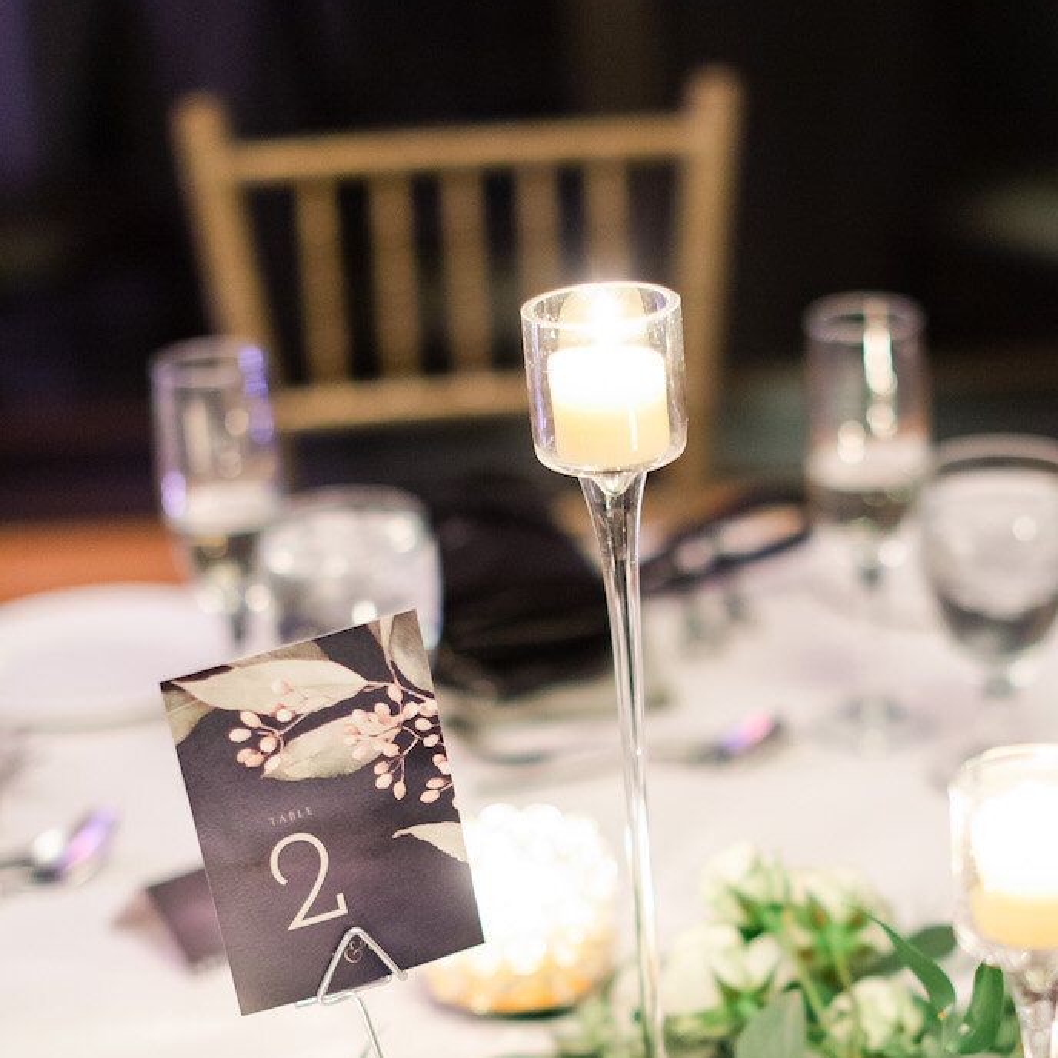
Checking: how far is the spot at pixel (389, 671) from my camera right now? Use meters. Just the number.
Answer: 1.37
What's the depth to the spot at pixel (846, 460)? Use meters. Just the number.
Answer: 2.09
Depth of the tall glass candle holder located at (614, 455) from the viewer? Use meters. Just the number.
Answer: 1.50
